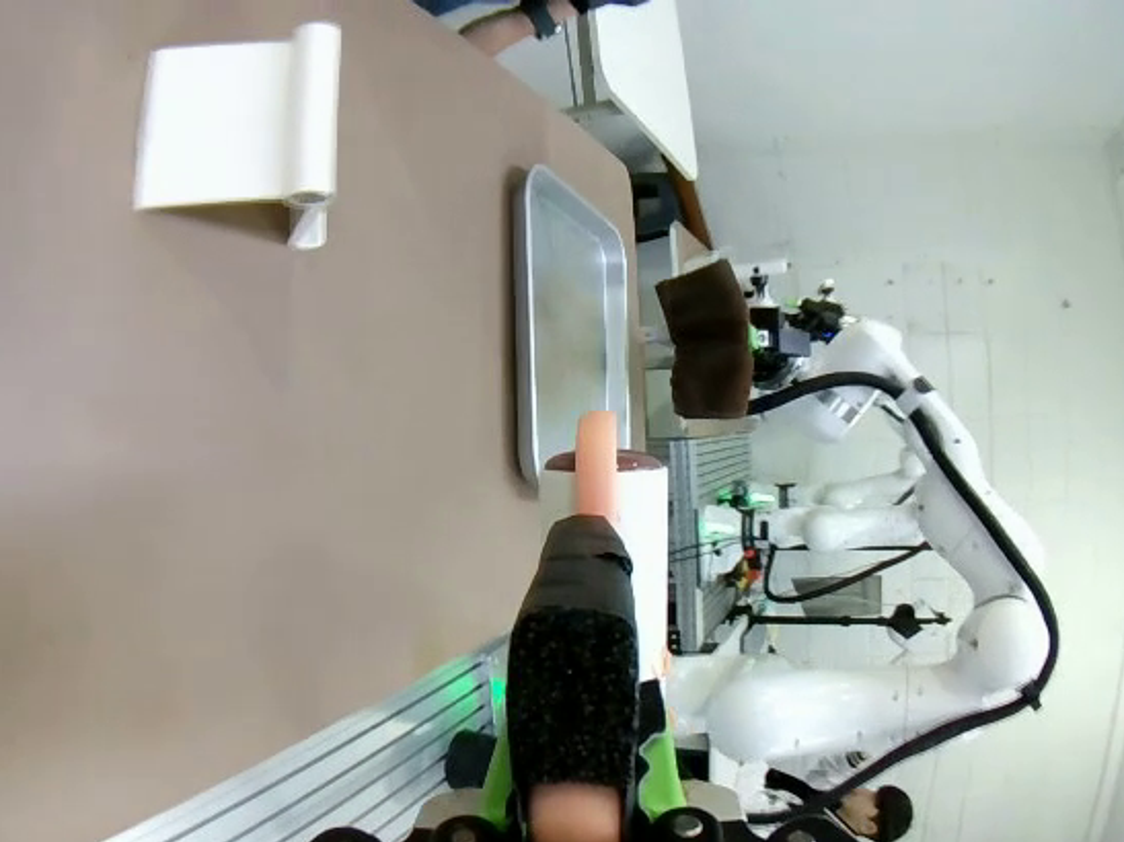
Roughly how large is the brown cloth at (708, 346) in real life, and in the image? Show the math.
True size ≈ 14.9 cm
Opposite edges: (697, 269), (719, 417)
Size in pixels = √((719 − 697)² + (417 − 269)²) = 150 px
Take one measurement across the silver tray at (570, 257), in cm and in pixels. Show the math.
True size ≈ 30.1 cm
Opposite edges: (570, 187), (573, 440)
Size in pixels = √((573 − 570)² + (440 − 187)²) = 253 px
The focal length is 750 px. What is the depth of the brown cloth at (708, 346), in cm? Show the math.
Distance = focal length × true size / size in pixels = 750 × 14.9 / 150 = 74.5 cm
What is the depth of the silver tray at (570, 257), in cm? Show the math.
Distance = focal length × true size / size in pixels = 750 × 30.1 / 253 = 89.2 cm
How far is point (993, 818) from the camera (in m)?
3.28
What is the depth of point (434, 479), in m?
0.62
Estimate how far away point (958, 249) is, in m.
3.10
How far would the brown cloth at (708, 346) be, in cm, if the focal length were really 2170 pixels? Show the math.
Distance = focal length × true size / size in pixels = 2170 × 14.9 / 150 = 215.6 cm
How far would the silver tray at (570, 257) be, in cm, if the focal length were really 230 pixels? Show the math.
Distance = focal length × true size / size in pixels = 230 × 30.1 / 253 = 27.4 cm
